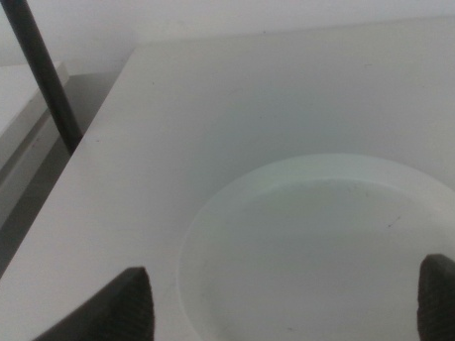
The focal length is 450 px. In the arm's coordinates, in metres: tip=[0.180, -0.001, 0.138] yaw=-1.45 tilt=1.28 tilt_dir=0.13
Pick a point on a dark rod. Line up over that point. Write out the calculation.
Dark rod: at (60, 114)
Going straight down, the gripper lands: below the image
Error right in the image ≈ -0.206 m
Error up in the image ≈ 0.295 m
Image right, in the arm's axes = (cos(yaw), sin(yaw)) = (cos(-1.45), sin(-1.45)) = (0.121, -0.993)
Image up, in the arm's axes = (-sin(yaw), cos(yaw)) = (0.993, 0.121)
Move = error right × image right + error up × image up = -0.206 × (0.121, -0.993) + 0.295 × (0.993, 0.121) = (0.268, 0.240) m
Goal = tip + move = (0.180, -0.001) + (0.268, 0.240) = (0.448, 0.239) m
Length of the move = √(0.268² + 0.240²) = 0.360 m
Lined up before the move (within 0.02 m)? 0.360 ≥ 0.02, so no
